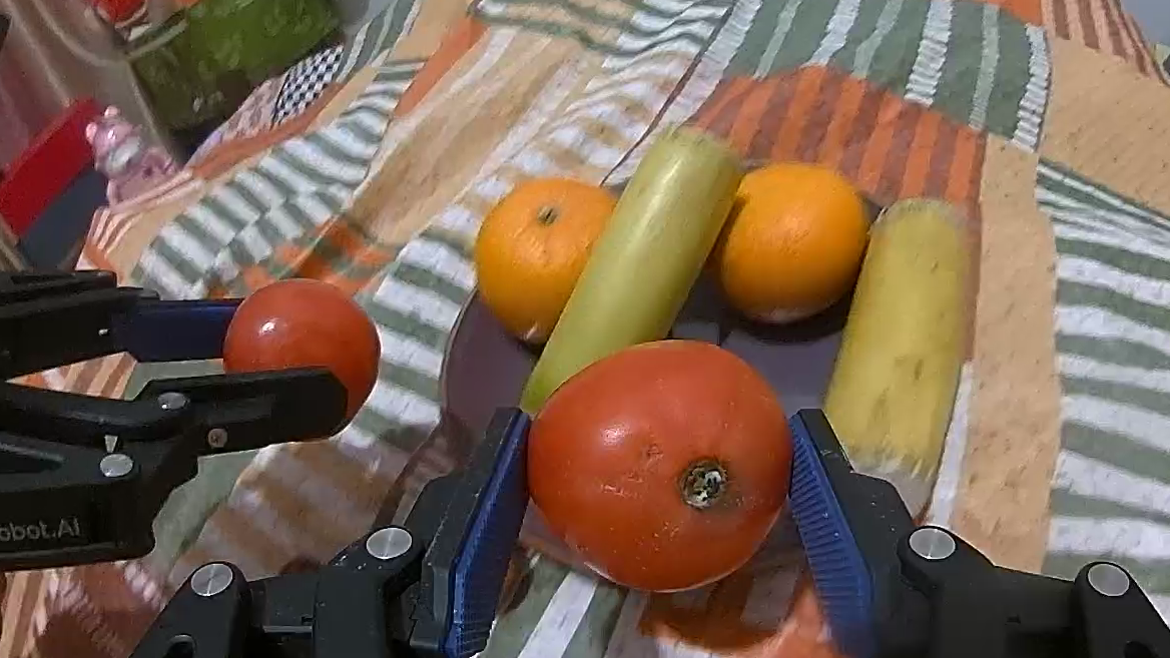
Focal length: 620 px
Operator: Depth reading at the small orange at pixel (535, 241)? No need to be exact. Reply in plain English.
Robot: Looking through the camera, the small orange at pixel (535, 241) is about 220 mm away.
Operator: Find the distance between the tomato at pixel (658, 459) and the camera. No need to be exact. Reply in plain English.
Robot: The camera is separated from the tomato at pixel (658, 459) by 97 mm.
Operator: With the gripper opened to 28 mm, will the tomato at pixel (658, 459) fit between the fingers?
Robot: No.
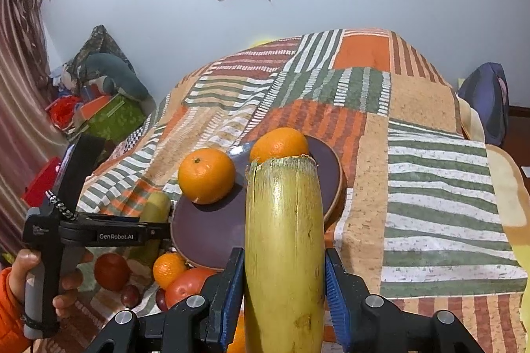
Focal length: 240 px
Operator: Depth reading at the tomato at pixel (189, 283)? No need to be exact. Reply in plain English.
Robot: Looking through the camera, the tomato at pixel (189, 283) is about 160 mm away.
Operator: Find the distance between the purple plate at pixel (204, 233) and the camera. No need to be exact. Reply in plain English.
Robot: The camera is separated from the purple plate at pixel (204, 233) by 246 mm.
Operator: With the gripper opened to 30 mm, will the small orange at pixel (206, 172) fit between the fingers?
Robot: No.
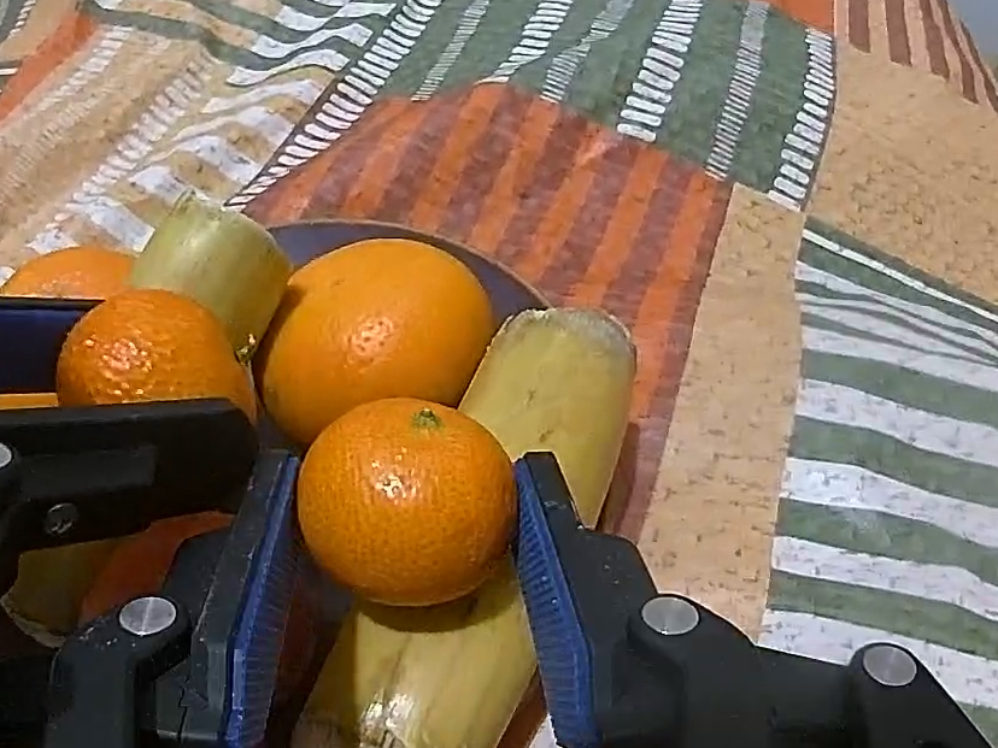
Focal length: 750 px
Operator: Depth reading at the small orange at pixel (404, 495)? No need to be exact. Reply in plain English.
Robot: Looking through the camera, the small orange at pixel (404, 495) is about 100 mm away.
